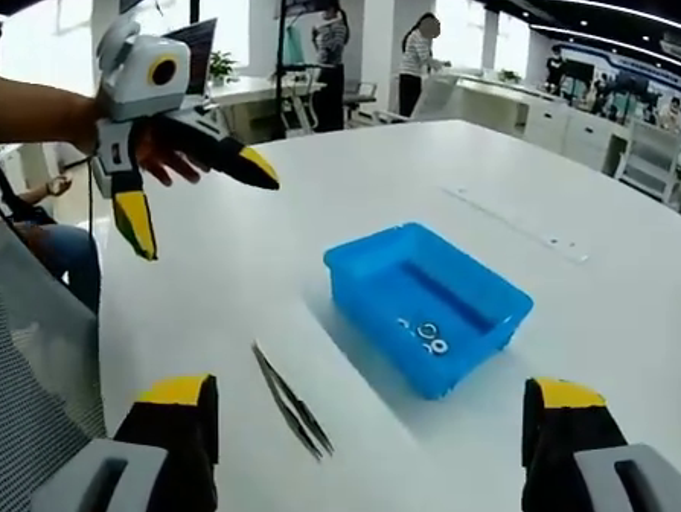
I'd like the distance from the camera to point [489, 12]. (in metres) 4.197 metres
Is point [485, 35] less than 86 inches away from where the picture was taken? No
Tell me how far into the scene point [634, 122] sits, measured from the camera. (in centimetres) 142.0 centimetres
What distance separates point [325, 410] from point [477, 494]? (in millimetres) 131 millimetres
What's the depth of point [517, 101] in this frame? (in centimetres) 243.2 centimetres
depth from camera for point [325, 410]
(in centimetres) 22.9 centimetres
